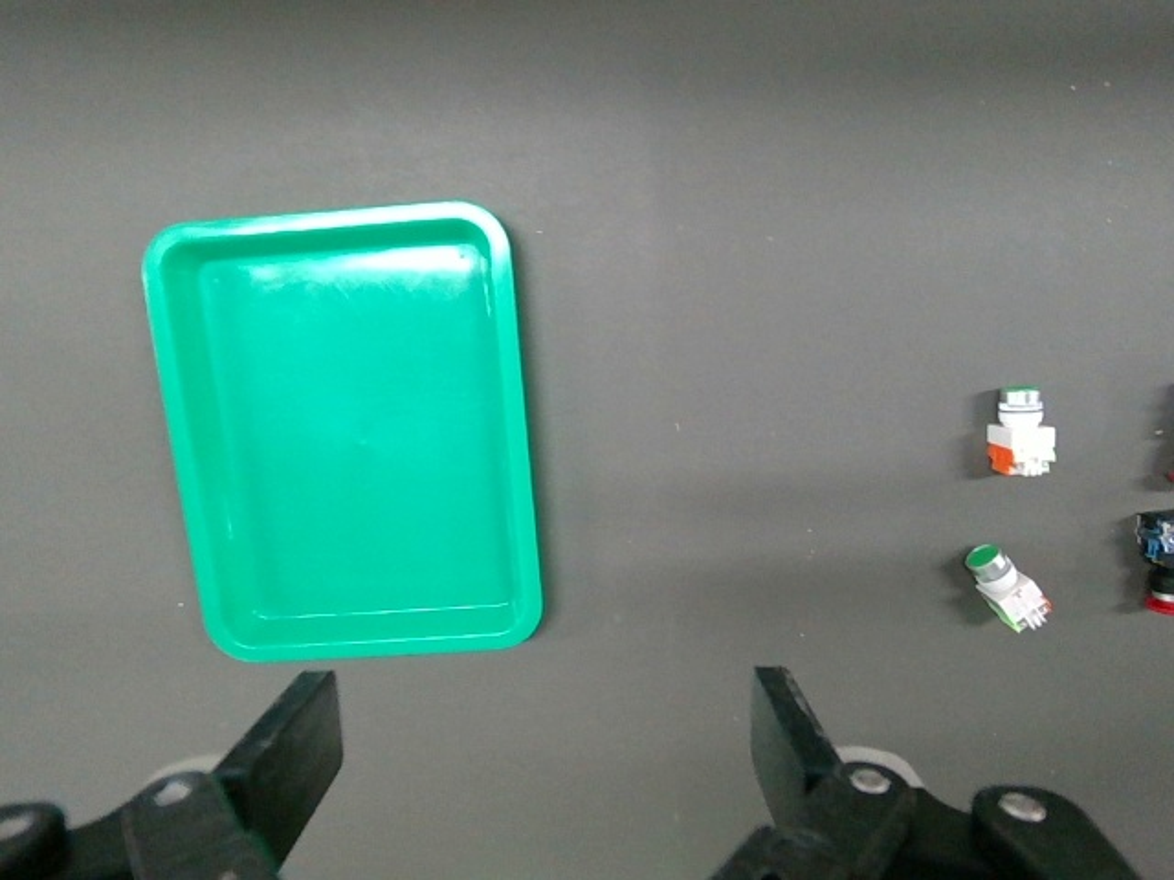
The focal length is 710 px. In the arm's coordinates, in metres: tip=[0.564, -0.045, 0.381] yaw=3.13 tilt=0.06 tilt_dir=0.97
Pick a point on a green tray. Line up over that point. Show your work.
Green tray: pixel (340, 362)
Spot straight below the gripper: (597, 457)
Offset right in the picture ≈ -0.193 m
Offset up in the picture ≈ 0.077 m
Picture right, in the arm's axes = (cos(yaw), sin(yaw)) = (cos(3.13), sin(3.13)) = (-1.000, 0.012)
Picture up, in the arm's axes = (-sin(yaw), cos(yaw)) = (-0.012, -1.000)
Move = offset right · picture right + offset up · picture up = -0.193 · (-1.000, 0.012) + 0.077 · (-0.012, -1.000) = (0.192, -0.079) m
New position = tip + move = (0.564, -0.045) + (0.192, -0.079) = (0.756, -0.124) m
Length of the move = √(0.192² + (-0.079)²) = 0.208 m
Lined up before moving (within 0.02 m)? 0.208 ≥ 0.02, so no
